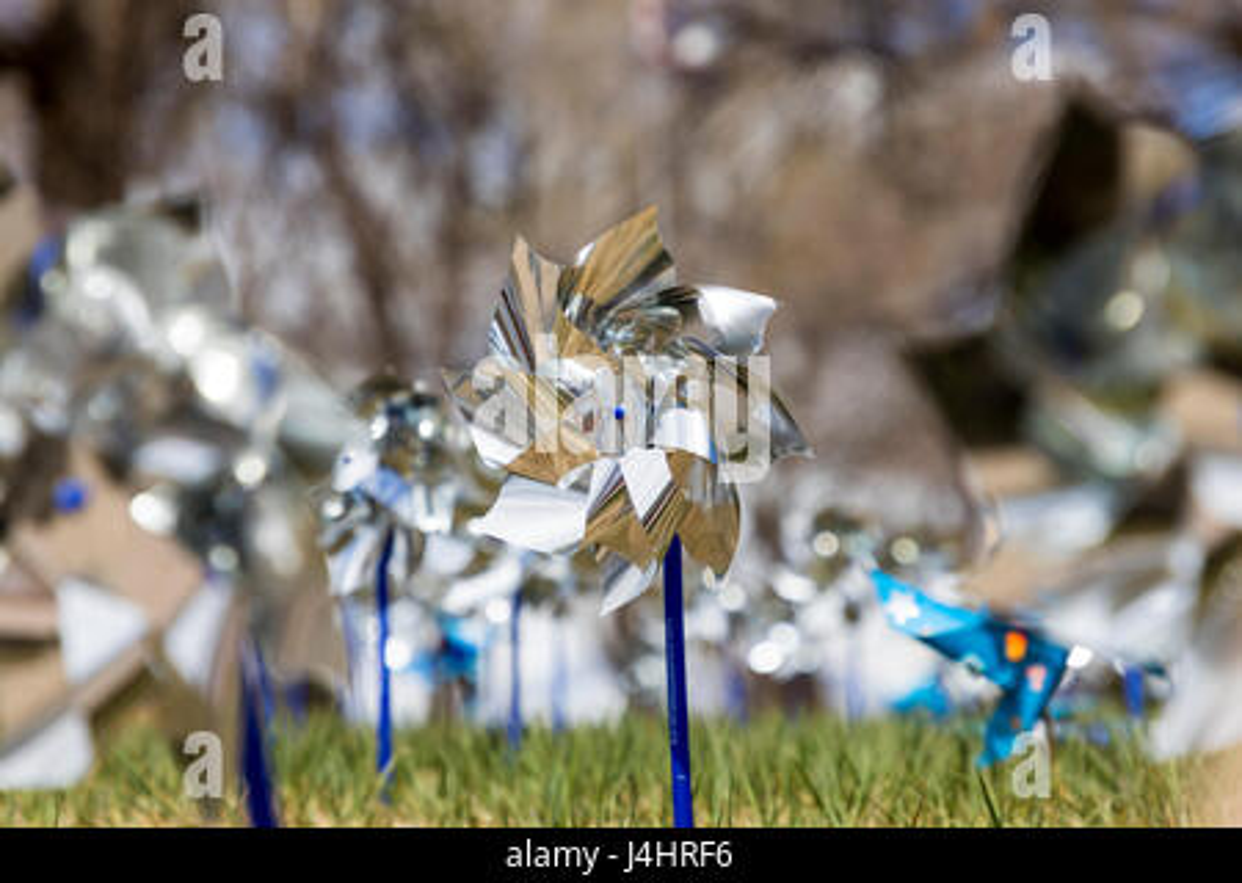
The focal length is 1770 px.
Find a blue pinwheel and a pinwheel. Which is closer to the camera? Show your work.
Blue pinwheel: at (983, 658), depth ≈ 90.1 cm
Pinwheel: at (625, 423), depth ≈ 75.4 cm
Depths: 75.4 < 90.1
Closer: pinwheel
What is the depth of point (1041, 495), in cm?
78.6
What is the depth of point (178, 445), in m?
0.979
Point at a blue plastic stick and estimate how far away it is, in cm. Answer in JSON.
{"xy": [677, 691], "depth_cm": 75.1}
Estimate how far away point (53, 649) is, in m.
0.979
